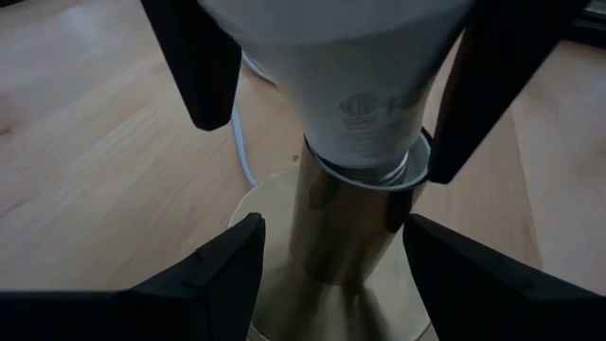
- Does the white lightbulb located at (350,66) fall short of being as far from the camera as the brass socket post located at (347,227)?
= yes
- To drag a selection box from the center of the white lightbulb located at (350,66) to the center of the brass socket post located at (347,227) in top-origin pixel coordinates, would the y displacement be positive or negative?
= positive
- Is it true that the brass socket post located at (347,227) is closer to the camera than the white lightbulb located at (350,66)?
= no
